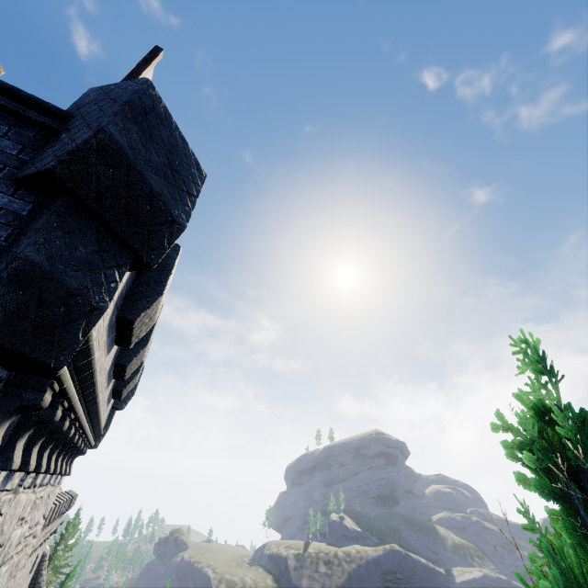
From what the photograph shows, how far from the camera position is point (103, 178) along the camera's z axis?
113 inches

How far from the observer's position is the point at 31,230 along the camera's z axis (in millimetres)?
2457

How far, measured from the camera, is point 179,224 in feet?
12.2

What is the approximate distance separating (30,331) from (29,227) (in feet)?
2.89

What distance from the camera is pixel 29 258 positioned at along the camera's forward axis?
236 centimetres

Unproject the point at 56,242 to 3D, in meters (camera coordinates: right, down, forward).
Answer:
(-2.07, -0.45, 2.57)

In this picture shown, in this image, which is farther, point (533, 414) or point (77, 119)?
point (77, 119)

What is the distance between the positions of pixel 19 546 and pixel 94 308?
7.47 m

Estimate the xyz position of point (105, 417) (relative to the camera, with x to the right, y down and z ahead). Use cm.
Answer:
(-609, 399, 948)

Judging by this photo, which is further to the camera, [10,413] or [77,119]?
[77,119]

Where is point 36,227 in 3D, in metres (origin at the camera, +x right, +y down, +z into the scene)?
(-2.16, -0.56, 2.46)

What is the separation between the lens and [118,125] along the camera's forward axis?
292 cm

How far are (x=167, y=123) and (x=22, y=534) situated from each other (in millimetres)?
8636

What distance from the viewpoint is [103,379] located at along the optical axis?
5.84 meters

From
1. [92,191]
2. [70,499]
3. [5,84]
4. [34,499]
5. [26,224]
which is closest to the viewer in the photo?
[26,224]

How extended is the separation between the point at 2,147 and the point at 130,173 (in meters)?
1.09

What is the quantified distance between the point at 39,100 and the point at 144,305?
2.89 meters

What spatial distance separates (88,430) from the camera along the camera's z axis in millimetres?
7035

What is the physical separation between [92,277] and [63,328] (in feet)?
1.74

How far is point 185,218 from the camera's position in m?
3.82

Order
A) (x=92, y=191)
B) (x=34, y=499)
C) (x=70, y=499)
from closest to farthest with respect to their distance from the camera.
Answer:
(x=92, y=191), (x=34, y=499), (x=70, y=499)

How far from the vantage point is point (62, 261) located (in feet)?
8.54

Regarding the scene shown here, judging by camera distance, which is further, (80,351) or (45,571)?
(45,571)
